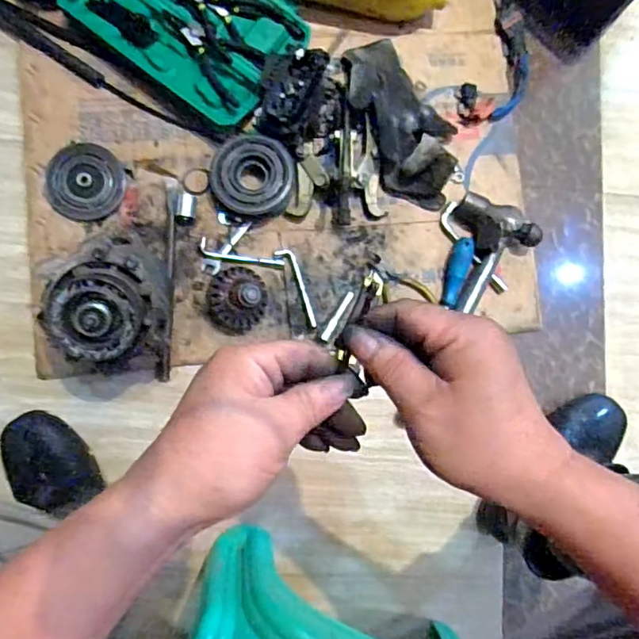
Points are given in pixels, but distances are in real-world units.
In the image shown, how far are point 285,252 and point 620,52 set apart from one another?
62.3 cm

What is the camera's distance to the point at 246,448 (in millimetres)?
254

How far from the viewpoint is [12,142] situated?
2.476 ft

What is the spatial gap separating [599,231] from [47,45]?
84.0cm

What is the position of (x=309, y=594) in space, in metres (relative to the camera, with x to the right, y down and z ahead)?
(-0.013, 0.359, 0.708)

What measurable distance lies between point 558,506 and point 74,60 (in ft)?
2.676

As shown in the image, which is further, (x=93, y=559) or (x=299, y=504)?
(x=299, y=504)

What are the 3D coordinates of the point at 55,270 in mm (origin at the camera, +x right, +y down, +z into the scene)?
(-276, -51, 567)

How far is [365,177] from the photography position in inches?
29.68

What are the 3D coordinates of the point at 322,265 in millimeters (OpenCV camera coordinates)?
(4, -75, 761)

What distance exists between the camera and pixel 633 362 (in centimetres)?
78.3

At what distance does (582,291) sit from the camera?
2.613ft

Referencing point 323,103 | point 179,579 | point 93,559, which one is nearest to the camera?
point 93,559

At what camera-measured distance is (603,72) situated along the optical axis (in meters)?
0.865

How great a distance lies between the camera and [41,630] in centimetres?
23.1

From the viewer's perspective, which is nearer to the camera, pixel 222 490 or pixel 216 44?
pixel 222 490

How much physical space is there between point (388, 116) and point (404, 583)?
2.106 ft

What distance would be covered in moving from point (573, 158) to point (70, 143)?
727mm

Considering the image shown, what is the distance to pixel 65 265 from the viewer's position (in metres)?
0.568

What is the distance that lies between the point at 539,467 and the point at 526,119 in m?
0.709

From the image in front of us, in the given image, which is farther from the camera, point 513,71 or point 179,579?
point 513,71

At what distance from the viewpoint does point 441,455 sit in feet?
0.839

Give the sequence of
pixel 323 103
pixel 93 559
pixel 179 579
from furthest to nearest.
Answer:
pixel 323 103, pixel 179 579, pixel 93 559
